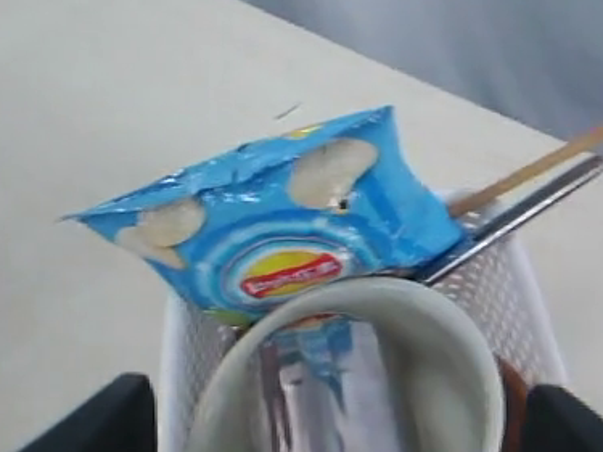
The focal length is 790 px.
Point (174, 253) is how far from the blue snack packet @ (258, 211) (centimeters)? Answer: about 4.0 cm
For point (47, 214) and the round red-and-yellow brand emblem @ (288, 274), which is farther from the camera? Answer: point (47, 214)
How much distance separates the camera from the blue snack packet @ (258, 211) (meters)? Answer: about 0.285 m
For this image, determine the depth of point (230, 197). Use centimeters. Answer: about 28.1 cm
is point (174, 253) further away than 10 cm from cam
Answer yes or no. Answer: yes
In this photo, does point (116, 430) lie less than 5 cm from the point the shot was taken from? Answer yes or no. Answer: no
